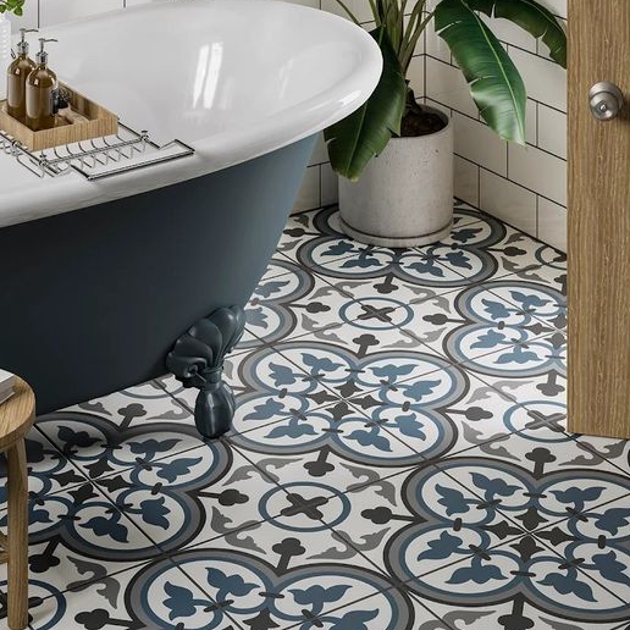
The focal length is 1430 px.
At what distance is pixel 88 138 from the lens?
3.42 meters

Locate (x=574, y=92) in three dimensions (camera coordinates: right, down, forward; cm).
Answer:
(58, -50, 319)

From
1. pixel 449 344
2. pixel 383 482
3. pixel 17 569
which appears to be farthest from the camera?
pixel 449 344

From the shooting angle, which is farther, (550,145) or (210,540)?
(550,145)

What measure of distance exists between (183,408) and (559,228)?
60.5 inches

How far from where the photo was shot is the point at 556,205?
4.61m

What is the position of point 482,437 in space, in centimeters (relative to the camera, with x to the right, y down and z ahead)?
(41, 30, 356)

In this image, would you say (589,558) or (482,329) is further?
(482,329)

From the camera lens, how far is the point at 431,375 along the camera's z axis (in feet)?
12.7

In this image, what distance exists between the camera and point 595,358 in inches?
136

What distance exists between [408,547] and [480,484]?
0.32 m

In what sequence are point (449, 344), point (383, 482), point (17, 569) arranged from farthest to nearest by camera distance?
point (449, 344) > point (383, 482) > point (17, 569)

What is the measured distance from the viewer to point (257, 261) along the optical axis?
3470 mm

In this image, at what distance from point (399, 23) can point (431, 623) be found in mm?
2162

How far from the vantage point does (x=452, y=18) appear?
4202mm

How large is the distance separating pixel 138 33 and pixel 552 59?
123 cm

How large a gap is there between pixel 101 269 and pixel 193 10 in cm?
118

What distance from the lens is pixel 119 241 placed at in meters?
3.08

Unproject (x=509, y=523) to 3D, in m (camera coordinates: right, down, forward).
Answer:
(0.43, 0.46, 3.22)

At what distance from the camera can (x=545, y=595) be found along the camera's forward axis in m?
2.98

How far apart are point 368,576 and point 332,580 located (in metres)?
0.08

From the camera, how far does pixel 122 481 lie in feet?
11.0
